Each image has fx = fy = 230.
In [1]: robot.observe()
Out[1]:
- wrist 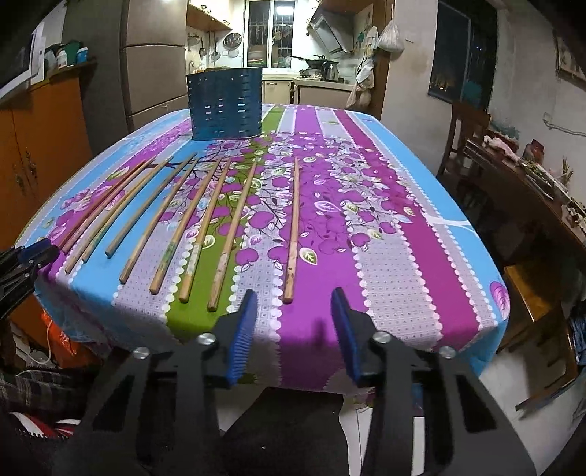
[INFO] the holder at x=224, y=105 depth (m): 0.342
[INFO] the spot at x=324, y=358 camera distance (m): 0.138
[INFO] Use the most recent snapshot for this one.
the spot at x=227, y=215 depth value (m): 0.220
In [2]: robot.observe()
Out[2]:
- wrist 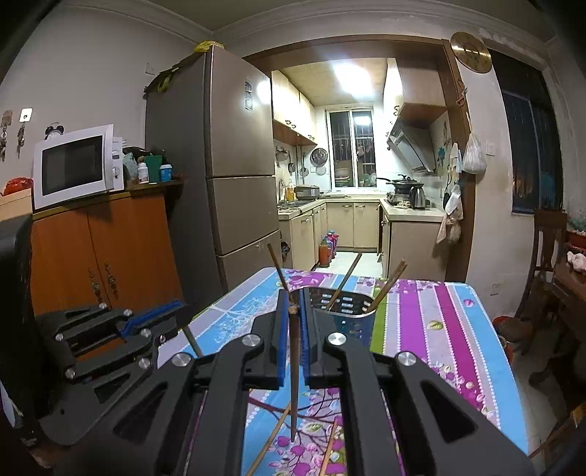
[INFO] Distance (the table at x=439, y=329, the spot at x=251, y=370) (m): 0.524
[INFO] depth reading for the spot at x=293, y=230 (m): 1.948
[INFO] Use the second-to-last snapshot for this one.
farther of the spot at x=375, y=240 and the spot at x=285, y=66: spot at x=285, y=66
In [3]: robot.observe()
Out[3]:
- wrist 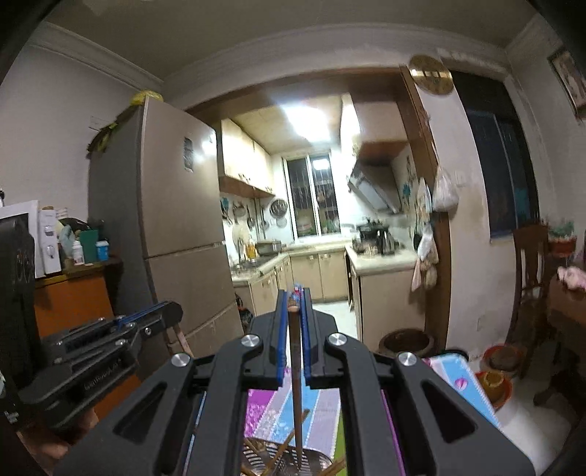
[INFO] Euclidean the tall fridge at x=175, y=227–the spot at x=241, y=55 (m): 1.395
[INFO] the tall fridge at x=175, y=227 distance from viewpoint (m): 0.863
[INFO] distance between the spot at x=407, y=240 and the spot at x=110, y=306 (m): 2.258
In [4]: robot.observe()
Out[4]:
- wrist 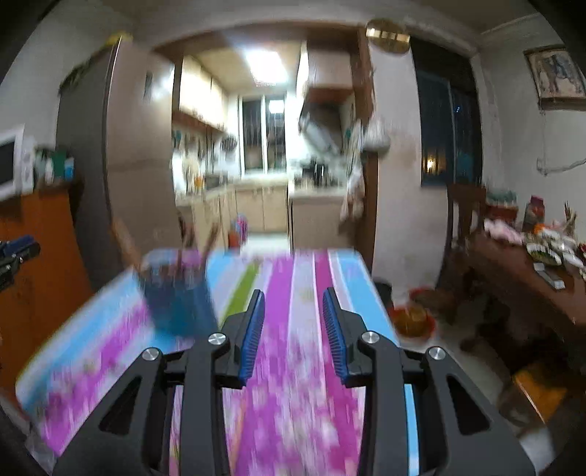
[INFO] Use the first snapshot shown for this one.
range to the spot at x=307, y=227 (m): 0.211
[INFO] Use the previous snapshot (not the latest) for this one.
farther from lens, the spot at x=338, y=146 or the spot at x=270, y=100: spot at x=338, y=146
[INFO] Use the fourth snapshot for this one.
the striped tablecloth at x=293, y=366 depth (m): 0.317
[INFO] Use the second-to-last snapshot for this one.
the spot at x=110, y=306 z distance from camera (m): 0.688
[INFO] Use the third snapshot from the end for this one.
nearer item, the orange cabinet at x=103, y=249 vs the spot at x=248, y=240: orange cabinet at x=103, y=249
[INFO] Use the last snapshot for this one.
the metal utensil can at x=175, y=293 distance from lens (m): 0.318
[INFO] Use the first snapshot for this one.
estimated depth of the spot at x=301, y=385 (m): 0.166
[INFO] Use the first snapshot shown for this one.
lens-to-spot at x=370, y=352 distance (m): 0.072
